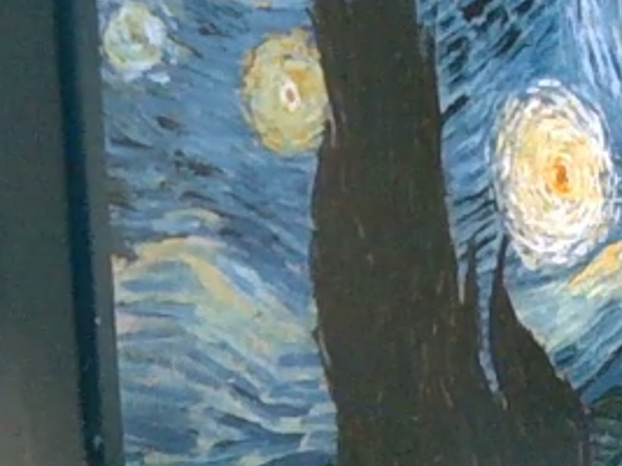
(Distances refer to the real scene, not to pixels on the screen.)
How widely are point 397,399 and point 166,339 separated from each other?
27 mm

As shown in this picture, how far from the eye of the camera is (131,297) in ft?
0.27

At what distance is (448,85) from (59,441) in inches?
2.15

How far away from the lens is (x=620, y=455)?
11.9 cm

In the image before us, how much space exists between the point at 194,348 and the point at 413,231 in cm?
2.8

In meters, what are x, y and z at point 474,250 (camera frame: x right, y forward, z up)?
(0.019, 0.103, -0.002)

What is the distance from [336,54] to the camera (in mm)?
92

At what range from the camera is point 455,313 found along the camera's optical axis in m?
0.10

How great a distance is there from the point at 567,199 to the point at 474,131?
1.8cm

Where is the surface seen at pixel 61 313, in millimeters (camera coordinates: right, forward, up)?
(-22, 85, -7)

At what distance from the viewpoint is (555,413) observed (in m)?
0.11

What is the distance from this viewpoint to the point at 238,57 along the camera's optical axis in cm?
8.7

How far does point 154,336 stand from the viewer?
0.08m

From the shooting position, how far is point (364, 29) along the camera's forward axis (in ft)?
0.31

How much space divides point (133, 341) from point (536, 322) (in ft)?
0.17

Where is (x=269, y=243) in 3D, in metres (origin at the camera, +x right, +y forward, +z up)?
(-0.004, 0.089, -0.001)

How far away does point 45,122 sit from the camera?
0.282ft

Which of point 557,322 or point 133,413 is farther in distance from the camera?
point 557,322

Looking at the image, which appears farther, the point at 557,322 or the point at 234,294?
the point at 557,322

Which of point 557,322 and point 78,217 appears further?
point 557,322

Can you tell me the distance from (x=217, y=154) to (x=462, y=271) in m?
0.03
